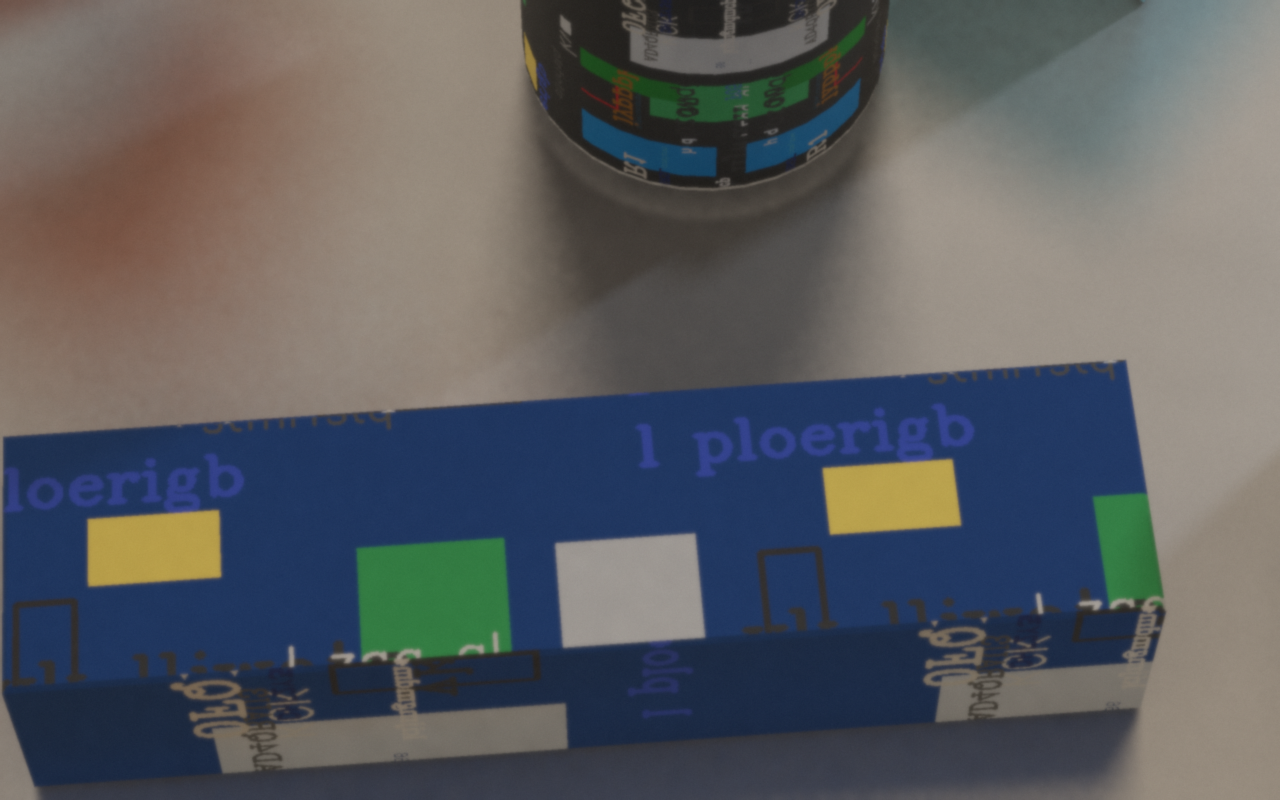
From the viewpoint of this photo, the surface at (780,50) is 652 millimeters away.
Relative to the camera, the box at (576,572) sits at a depth of 611 millimeters.
The actual distance between the box at (576,572) and the surface at (157,762) is close to 78 millimeters.
Relative to the camera, the surface at (187,798) sits at a depth of 634 millimeters.
